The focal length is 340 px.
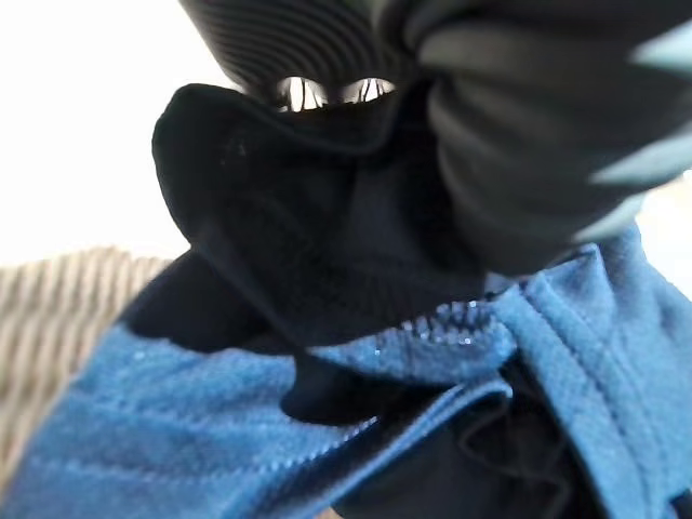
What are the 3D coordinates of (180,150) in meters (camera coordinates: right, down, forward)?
(-0.036, -0.027, 0.071)

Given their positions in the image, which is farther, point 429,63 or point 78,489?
point 429,63

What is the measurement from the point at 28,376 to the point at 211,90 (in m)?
0.11

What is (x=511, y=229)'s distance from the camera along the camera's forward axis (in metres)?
0.08

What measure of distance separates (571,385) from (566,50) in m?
0.07

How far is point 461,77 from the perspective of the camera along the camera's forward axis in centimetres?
6.6

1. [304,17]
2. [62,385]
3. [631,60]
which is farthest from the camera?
[62,385]

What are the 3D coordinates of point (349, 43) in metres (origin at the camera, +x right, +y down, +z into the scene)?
(-0.001, -0.045, 0.064)

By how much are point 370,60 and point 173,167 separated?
0.150 ft

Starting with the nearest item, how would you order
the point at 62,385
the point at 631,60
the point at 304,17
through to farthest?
1. the point at 631,60
2. the point at 304,17
3. the point at 62,385

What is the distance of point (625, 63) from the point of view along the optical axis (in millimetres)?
36

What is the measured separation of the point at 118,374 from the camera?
0.05 meters

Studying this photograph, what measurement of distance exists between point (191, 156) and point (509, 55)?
0.06 meters

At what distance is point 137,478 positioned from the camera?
47 mm

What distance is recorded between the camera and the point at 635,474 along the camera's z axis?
0.226 ft

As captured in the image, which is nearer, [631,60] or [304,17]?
[631,60]

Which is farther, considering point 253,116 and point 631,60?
point 253,116

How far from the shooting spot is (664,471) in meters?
0.07

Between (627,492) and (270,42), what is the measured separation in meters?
0.12

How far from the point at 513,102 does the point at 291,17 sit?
0.04 metres

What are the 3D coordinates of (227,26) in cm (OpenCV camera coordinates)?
(-2.2, -4.5, 6.0)

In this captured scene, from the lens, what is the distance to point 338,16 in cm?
6.2

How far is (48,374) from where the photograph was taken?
11.3 centimetres
